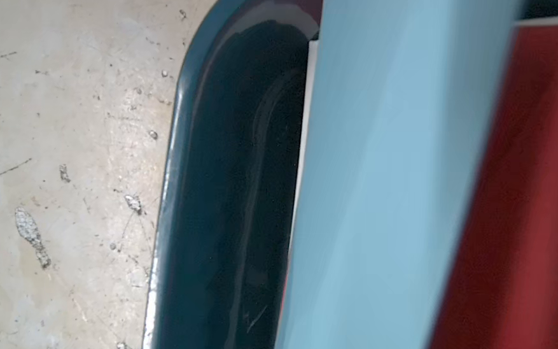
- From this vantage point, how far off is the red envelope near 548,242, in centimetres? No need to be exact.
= 10
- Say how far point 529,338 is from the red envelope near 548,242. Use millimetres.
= 24
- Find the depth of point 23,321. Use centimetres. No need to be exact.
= 21
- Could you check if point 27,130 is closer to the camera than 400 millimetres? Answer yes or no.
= Yes
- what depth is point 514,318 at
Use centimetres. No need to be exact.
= 11
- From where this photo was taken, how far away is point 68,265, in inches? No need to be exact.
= 8
